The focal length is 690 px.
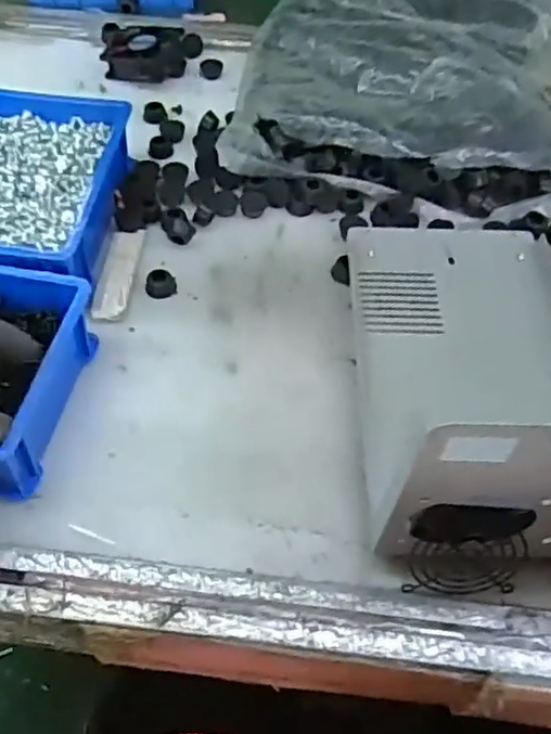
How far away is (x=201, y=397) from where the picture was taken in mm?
500

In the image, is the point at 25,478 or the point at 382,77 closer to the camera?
the point at 25,478

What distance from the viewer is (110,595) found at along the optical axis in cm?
40.8

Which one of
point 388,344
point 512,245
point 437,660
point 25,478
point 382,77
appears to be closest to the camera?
point 437,660

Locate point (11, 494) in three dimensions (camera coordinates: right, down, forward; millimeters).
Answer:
(-169, 82, 439)

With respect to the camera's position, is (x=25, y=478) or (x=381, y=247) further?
(x=381, y=247)

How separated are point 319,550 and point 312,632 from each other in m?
0.052

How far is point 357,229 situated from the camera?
22.53 inches

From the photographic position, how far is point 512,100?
0.616 meters

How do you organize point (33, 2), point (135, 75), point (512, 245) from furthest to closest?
point (33, 2) → point (135, 75) → point (512, 245)

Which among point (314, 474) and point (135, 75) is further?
point (135, 75)

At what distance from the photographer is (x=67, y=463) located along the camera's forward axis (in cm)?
45.9

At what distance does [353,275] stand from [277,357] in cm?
8.6

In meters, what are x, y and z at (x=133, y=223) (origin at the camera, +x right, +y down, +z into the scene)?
(-0.120, -0.121, 0.585)

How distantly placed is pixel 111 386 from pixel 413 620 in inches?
10.12

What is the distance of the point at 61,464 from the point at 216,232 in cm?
24.2

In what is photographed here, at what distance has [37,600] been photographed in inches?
15.88

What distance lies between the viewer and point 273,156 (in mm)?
601

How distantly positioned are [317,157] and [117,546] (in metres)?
0.376

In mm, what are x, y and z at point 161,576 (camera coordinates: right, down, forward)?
(-69, 127, 417)

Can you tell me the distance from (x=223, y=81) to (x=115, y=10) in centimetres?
18.2

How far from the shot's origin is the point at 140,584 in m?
0.412

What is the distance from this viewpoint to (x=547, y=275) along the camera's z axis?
1.769ft
